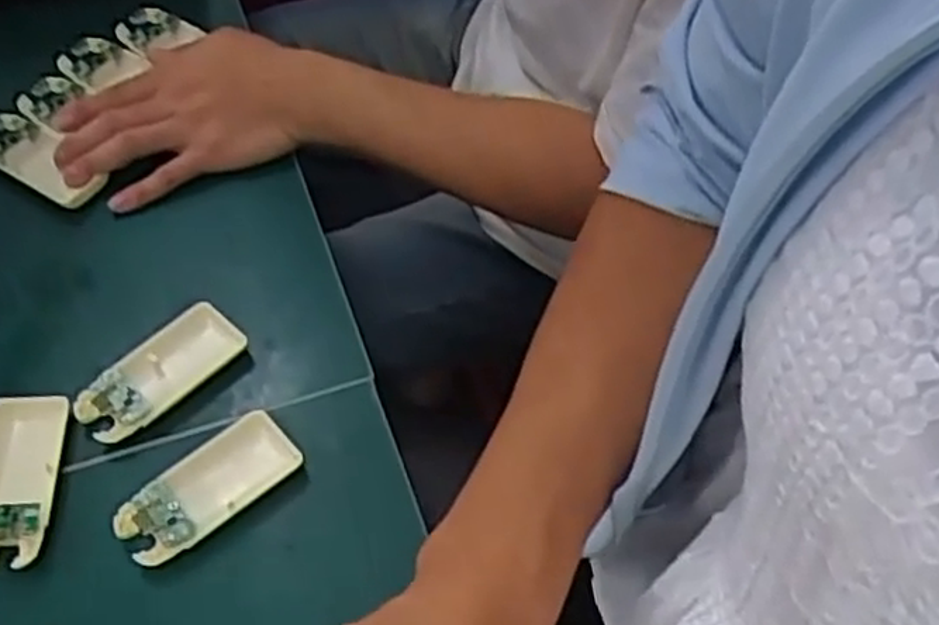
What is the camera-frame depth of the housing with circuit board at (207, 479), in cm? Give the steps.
Opposite edges: (131, 558), (292, 441)
Physical span across the view ≈ 11.3 cm
Apparent span = √((292 - 131)² + (558 - 441)²) = 199 px
Focal length ≈ 980 px
Distance = focal length · physical span / apparent span = 980 · 11.3 / 199 = 55.6 cm
